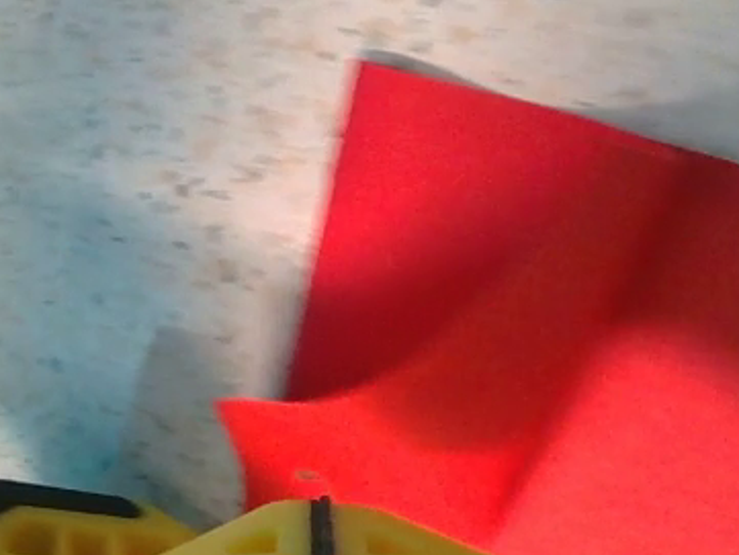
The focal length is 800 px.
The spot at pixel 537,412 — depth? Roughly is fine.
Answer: about 13 cm
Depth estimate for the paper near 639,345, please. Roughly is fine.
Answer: about 12 cm
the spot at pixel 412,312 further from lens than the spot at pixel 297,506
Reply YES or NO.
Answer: YES
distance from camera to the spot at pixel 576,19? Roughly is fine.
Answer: about 12 cm
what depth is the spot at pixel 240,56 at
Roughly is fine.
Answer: about 15 cm
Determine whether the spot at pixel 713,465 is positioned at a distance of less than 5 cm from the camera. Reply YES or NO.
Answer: NO
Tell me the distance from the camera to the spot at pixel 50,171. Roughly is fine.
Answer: about 19 cm
